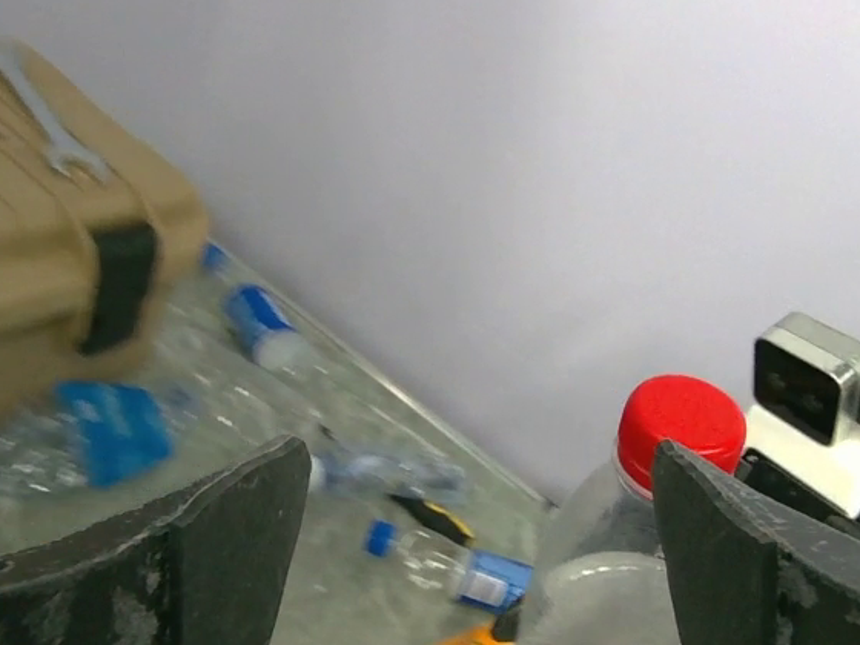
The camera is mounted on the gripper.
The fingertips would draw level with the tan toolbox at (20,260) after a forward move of 234 mm.
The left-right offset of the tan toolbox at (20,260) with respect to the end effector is 303 mm left.
